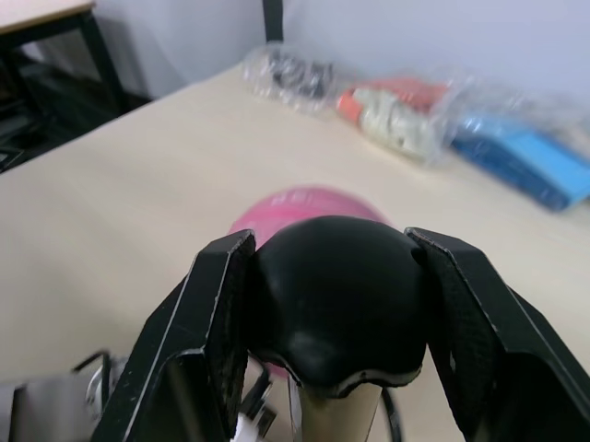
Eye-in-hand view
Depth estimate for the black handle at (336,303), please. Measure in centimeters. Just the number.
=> 7.0
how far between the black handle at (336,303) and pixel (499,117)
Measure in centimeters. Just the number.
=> 61.4
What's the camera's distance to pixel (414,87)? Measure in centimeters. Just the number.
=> 66.0
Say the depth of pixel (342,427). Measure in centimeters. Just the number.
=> 8.5
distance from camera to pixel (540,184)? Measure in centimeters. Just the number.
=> 49.6
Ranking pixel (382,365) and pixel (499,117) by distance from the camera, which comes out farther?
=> pixel (499,117)
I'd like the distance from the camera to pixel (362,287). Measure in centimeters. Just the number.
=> 7.2
